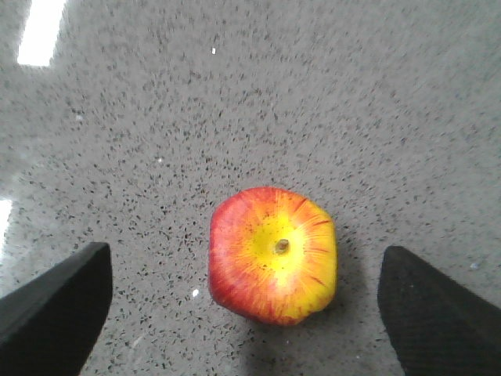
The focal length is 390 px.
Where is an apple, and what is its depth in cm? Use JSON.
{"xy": [274, 252], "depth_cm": 18.0}
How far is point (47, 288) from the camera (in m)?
0.085
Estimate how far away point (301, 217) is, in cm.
18.0
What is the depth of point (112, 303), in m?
0.216
